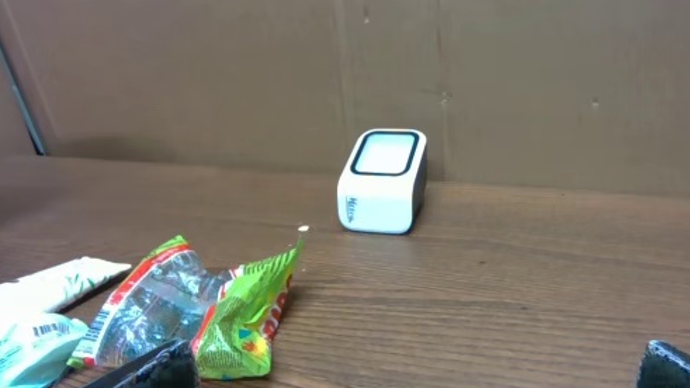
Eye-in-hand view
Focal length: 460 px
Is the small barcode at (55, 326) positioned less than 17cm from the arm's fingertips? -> nope
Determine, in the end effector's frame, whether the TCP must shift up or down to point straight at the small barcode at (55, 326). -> down
